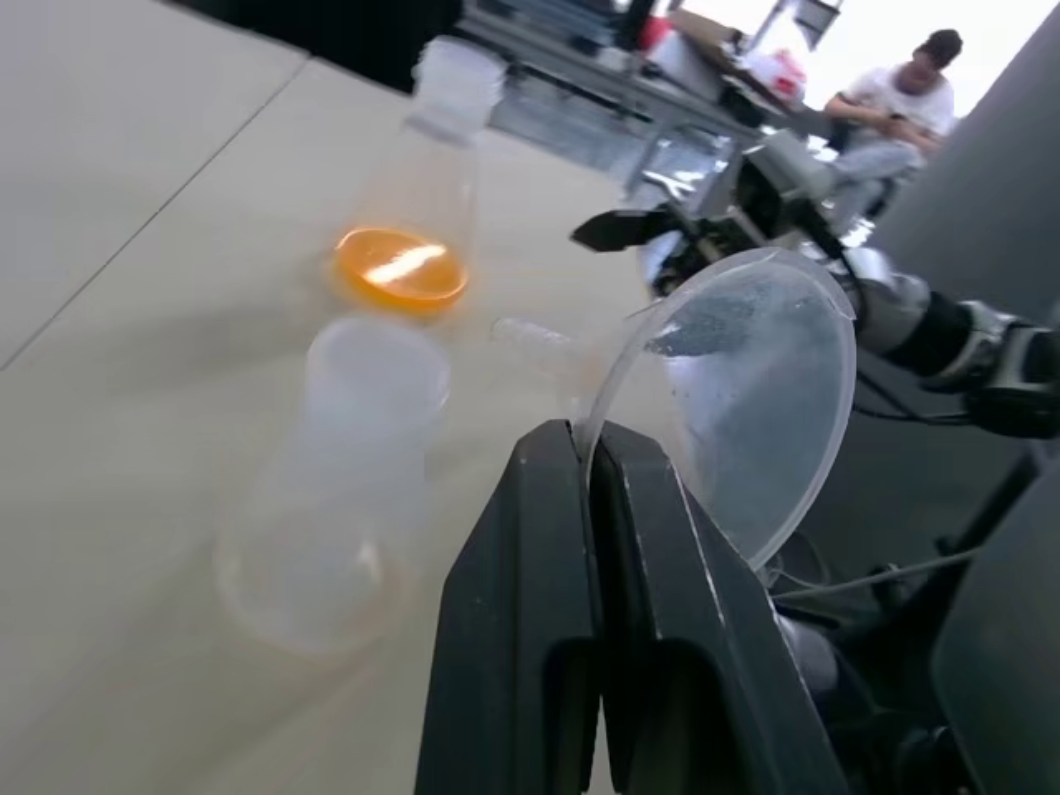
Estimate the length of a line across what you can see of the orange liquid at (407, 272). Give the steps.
Real size ≈ 8.9 cm
Edge pixels: (336, 255), (465, 287)
Apparent size = √((465 - 336)² + (287 - 255)²) = 133 px
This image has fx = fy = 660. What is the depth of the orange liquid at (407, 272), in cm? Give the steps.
Distance = focal length × real size / apparent size = 660 × 8.9 / 133 = 44.2 cm
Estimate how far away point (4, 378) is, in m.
0.287
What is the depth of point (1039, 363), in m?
0.447
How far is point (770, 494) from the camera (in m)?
0.142
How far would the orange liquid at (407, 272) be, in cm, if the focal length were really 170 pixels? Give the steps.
Distance = focal length × real size / apparent size = 170 × 8.9 / 133 = 11.4 cm
